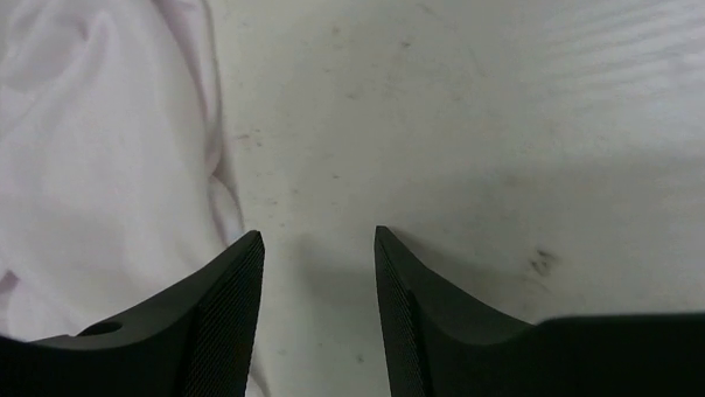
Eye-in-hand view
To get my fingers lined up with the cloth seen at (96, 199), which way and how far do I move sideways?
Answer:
10.2 cm to the left
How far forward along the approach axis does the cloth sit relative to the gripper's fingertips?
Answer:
4.5 cm
